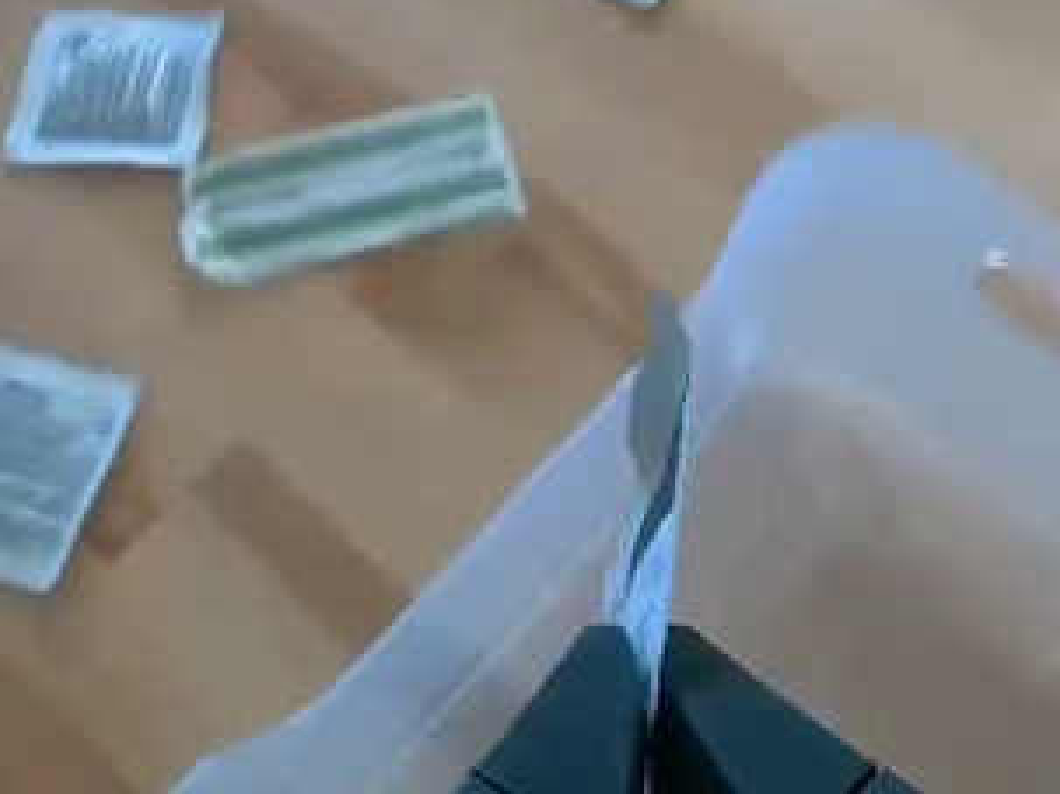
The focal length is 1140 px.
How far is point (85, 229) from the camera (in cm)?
30.6
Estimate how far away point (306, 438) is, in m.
0.28
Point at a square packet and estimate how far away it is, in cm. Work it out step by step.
Location: (113, 99)
Endpoints: (20, 87), (209, 93)
Span in the image = sqrt((209 - 20)**2 + (93 - 87)**2) = 189 px
Physical span ~ 5.5 cm
Distance = focal length * physical span / span in the image = 1140 * 5.5 / 189 = 33.2 cm
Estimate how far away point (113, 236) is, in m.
0.30
